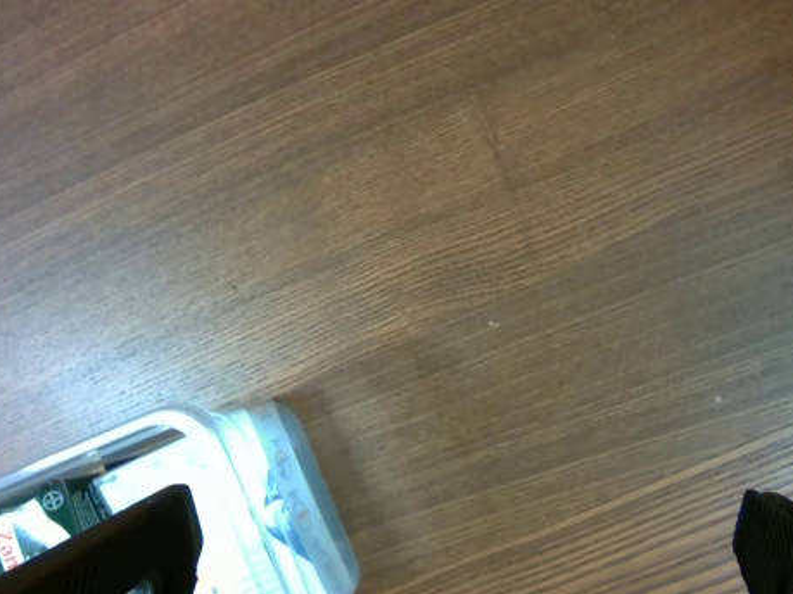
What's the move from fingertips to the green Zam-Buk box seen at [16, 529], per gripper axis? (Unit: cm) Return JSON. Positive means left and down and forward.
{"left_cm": 20.3, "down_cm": 11.7, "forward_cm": 10.7}
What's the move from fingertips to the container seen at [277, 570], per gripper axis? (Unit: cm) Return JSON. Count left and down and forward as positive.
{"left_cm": 9.2, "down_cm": 13.9, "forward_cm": 10.6}
